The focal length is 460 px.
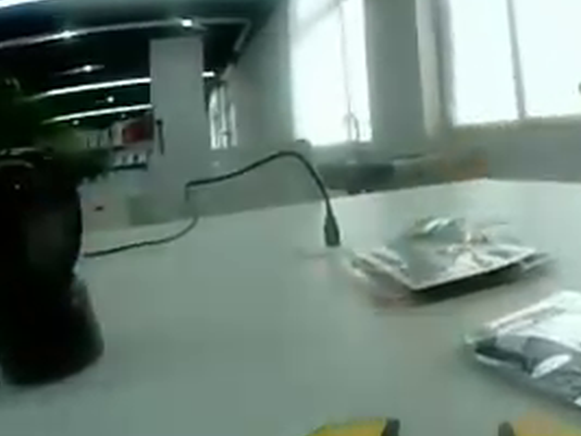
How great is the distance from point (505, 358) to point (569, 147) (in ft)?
5.473

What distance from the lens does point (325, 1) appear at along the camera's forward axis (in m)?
3.490

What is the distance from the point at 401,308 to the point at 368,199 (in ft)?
2.452

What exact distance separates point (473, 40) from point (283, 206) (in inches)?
56.81

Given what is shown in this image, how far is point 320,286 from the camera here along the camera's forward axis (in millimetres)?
407

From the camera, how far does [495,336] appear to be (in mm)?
227

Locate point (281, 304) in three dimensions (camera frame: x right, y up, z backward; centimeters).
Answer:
(-0.9, -6.9, -37.4)

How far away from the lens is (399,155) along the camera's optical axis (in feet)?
8.635

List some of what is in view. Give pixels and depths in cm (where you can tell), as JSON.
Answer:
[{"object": "silvery packet", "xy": [442, 258], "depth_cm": 38.5}, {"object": "stand", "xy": [27, 277]}]

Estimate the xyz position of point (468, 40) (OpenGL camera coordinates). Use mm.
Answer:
(821, 875, -1995)

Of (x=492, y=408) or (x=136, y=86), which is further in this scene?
(x=136, y=86)

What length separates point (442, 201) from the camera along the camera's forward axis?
2.822ft

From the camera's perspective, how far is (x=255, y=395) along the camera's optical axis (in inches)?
8.83

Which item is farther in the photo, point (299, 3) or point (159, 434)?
point (299, 3)

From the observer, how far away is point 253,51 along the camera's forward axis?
552.7 centimetres

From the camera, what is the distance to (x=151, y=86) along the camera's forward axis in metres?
5.230

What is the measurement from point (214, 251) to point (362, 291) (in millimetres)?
326

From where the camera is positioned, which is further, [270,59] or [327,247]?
[270,59]
